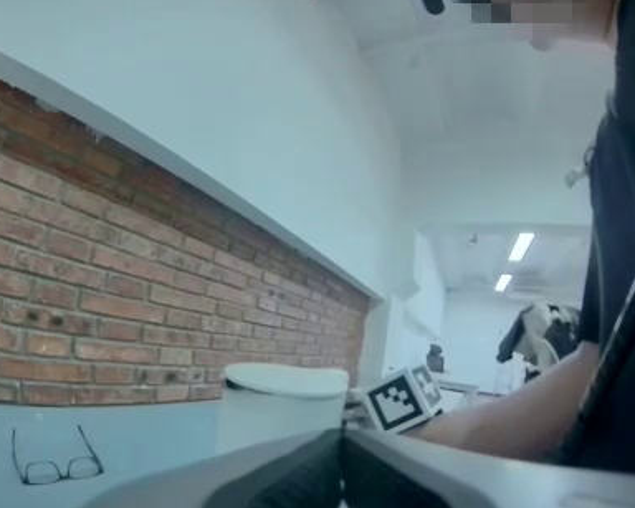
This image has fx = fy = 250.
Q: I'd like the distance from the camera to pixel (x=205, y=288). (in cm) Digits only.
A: 77.1
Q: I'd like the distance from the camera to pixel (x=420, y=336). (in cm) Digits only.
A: 395.0
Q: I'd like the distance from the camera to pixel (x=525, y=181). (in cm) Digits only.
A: 174.7
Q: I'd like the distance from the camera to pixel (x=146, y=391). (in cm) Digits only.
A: 54.7
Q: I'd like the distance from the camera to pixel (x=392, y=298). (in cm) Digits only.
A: 191.4
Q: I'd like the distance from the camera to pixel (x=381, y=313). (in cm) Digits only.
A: 188.0
